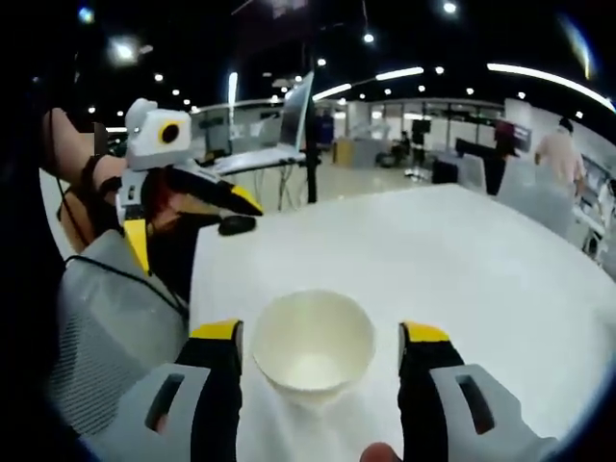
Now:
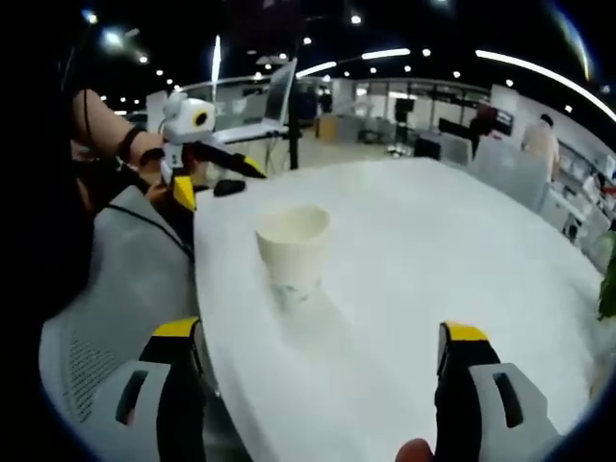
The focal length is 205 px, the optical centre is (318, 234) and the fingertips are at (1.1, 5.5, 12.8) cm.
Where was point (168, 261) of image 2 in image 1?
[156, 321]
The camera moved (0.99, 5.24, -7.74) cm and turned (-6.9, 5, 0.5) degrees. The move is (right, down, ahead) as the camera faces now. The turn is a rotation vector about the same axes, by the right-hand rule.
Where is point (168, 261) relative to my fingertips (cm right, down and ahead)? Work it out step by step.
In image 1: (156, 321)
Lens distortion: too large to triangulate
Depth by eye: about 25.0 cm
Right of the camera: about -22.8 cm
Down from the camera: about 4.1 cm
From the fingertips = (right, down, depth) - fingertips = (-22.8, 4.1, 25.0) - (1.1, 5.5, 12.8) = (-23.9, -1.4, 12.2) cm
Between the fingers? no
